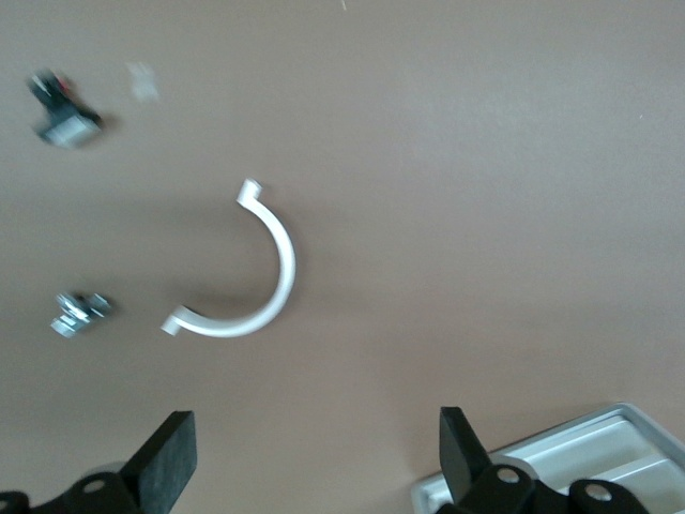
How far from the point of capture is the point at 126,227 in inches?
17.85

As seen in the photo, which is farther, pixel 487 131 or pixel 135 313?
pixel 135 313

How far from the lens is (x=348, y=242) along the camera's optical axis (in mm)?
458

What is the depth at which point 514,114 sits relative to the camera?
1.396ft

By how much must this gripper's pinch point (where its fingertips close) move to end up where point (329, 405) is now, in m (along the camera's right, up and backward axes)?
(-0.010, -0.113, -0.341)

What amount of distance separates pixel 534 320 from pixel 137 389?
48.0cm

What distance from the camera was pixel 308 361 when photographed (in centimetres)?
49.1

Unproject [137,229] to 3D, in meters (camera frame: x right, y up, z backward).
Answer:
(-0.229, 0.035, -0.454)

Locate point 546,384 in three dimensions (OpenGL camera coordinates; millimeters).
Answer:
(242, -149, -498)

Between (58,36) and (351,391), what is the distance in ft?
1.601

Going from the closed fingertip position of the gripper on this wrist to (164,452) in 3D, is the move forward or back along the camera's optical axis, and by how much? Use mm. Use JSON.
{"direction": "back", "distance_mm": 40}

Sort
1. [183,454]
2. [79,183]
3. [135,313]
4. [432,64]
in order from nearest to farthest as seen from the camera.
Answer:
[183,454]
[432,64]
[79,183]
[135,313]

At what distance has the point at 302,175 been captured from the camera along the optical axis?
0.440 metres

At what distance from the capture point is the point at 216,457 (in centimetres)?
52.3

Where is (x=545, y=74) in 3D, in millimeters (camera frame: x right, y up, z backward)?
(202, 190, -417)

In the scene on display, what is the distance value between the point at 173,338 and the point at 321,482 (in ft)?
0.861

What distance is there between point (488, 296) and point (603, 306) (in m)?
0.134

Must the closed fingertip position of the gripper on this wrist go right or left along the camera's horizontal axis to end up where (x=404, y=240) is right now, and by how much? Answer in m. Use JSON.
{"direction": "right", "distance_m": 0.074}

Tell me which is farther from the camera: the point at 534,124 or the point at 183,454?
the point at 534,124

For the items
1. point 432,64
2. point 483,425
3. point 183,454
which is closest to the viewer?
point 183,454

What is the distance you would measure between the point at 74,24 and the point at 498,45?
1.378 feet

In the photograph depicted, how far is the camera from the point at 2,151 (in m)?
0.434

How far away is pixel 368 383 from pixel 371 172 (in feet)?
0.813

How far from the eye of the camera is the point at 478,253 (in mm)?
460

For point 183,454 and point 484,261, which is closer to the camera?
point 183,454

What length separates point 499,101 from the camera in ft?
1.387

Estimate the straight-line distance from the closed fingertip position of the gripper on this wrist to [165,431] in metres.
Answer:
0.058
